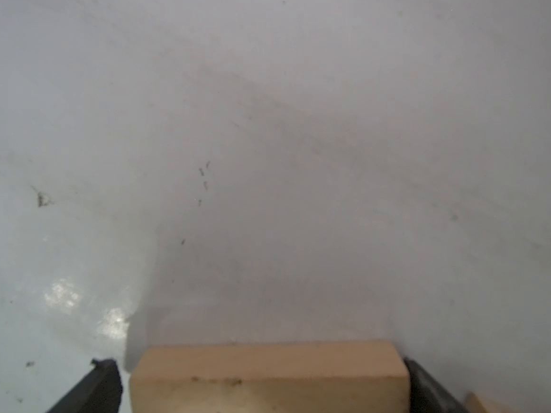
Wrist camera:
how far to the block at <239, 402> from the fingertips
1.1 cm
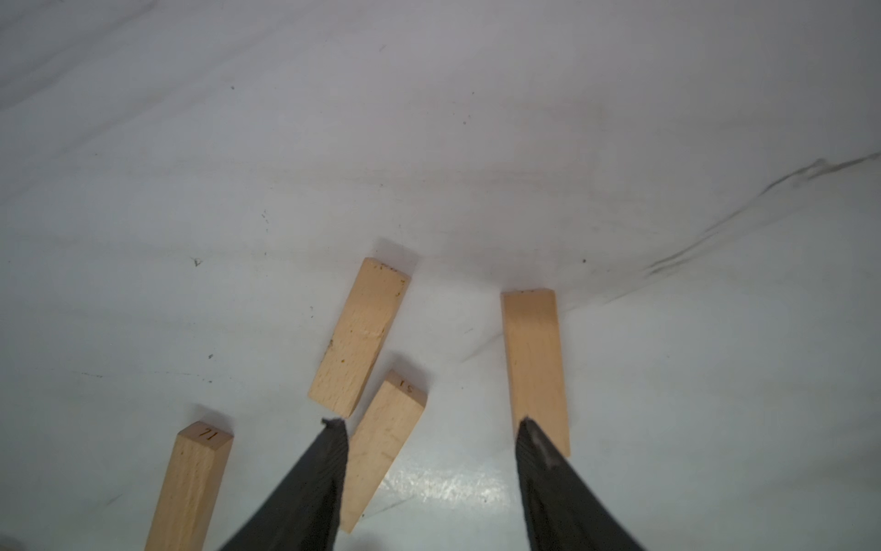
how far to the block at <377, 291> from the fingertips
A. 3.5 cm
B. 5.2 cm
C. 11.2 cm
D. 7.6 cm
D
